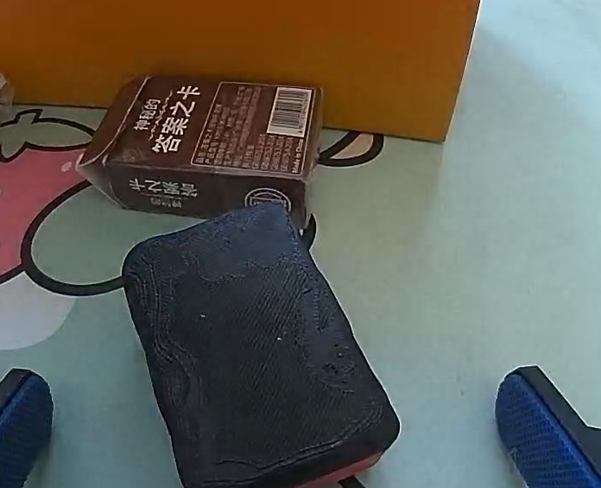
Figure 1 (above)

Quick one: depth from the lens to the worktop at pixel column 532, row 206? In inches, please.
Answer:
6.0 inches or so.
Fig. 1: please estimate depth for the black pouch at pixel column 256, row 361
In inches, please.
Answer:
Approximately 3.6 inches.
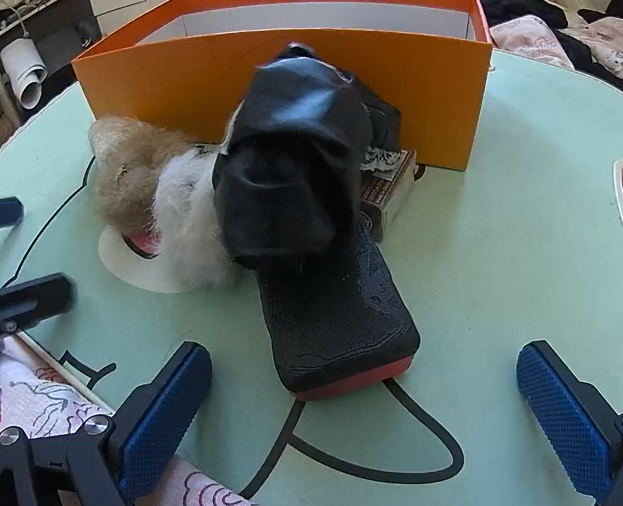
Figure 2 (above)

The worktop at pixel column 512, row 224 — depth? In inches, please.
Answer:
Approximately 5.5 inches.
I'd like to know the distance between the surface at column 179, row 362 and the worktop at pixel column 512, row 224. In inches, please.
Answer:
Just about 5.5 inches.
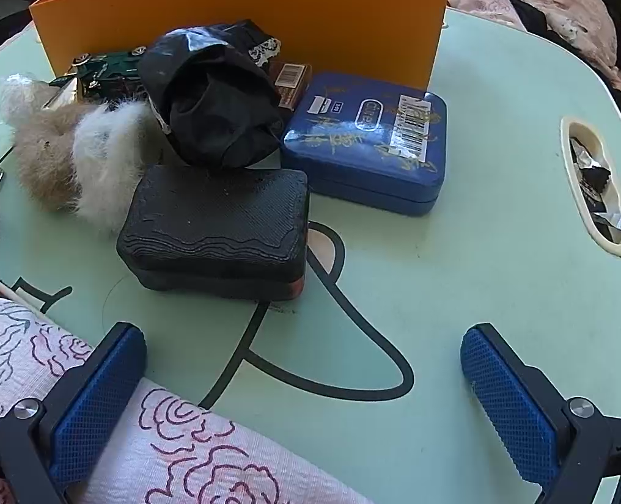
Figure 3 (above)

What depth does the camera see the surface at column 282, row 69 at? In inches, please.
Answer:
It's 6.1 inches away.
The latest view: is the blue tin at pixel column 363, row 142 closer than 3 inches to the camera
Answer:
No
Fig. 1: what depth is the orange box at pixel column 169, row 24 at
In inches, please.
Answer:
5.6 inches, roughly.
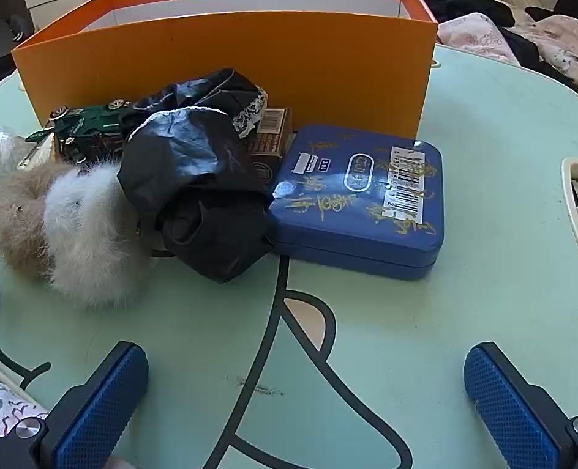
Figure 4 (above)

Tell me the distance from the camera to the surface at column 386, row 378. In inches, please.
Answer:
It's roughly 4.4 inches from the lens.
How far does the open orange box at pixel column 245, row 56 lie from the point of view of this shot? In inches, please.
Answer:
6.3 inches, roughly.
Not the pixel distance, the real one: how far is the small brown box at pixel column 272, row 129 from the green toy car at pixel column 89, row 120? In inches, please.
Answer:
Approximately 3.8 inches.
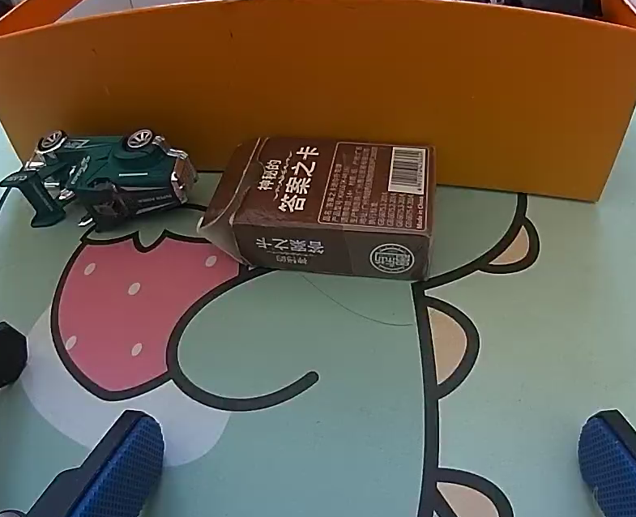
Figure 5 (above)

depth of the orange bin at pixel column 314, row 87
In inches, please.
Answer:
Approximately 6.1 inches.
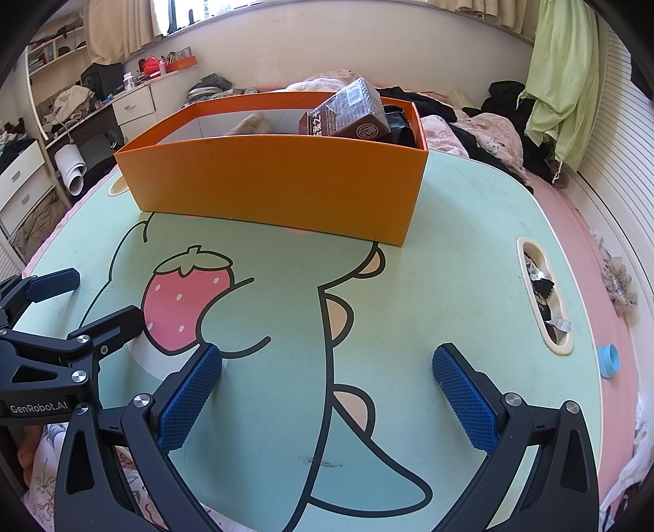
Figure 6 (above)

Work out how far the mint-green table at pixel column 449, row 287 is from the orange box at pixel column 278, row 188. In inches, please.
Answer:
Estimated: 4.8 inches.
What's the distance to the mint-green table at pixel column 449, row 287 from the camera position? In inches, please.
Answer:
Close to 5.6 inches.
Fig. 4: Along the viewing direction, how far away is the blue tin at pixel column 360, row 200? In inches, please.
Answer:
5.1 inches from the camera.
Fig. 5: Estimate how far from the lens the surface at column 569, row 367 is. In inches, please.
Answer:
Estimated at 4.8 inches.
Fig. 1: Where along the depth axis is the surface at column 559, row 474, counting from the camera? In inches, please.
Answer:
I'd say 3.2 inches.
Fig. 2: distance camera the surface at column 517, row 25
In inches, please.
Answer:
17.5 inches, roughly.
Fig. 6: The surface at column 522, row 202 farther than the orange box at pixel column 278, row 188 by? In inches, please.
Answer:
Looks like 2.3 inches.
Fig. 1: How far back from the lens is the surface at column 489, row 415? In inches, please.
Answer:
Depth: 4.5 inches.
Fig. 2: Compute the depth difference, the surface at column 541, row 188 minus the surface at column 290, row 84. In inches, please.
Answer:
I'd say 2.5 inches.
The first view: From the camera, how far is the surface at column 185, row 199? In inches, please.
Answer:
Depth: 5.5 inches.
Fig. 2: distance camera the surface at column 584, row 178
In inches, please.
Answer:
6.0 inches.
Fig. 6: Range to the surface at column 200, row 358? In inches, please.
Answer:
Maybe 3.7 inches.
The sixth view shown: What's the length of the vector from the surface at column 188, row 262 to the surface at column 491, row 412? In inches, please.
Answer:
7.3 inches or so.
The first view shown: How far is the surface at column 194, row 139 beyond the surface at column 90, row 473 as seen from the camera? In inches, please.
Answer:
Something like 1.3 inches.
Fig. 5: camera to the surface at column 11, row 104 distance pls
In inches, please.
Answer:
Approximately 7.1 inches.
